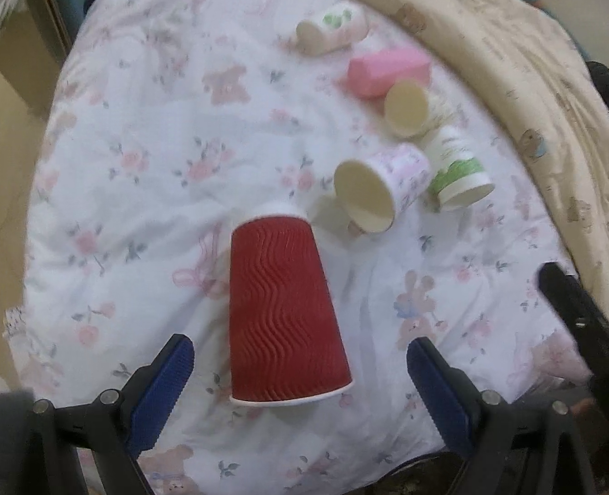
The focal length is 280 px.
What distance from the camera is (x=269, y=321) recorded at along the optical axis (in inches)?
6.20

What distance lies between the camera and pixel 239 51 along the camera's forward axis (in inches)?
10.72

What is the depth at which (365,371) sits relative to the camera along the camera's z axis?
0.225 m

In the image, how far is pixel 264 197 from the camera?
24.1cm

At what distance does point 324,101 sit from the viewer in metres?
0.282

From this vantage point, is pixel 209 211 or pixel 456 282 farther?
pixel 456 282

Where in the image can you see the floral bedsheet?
(139, 189)

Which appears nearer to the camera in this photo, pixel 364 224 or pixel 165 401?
pixel 165 401

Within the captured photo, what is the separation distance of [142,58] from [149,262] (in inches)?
10.13

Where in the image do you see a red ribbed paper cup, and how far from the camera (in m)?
(284, 311), 0.160 m

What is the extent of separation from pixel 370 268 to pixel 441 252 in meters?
0.092

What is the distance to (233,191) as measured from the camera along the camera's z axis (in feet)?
0.772

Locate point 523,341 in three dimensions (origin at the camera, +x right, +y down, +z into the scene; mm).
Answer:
(278, 113, 258)

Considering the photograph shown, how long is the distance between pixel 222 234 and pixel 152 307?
0.084 metres

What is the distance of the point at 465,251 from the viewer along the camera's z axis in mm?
285

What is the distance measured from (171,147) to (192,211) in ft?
0.231

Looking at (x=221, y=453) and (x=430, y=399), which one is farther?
(x=221, y=453)

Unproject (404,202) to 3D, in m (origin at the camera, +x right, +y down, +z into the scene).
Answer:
(0.080, -0.037, 0.212)

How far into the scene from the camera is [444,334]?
247mm
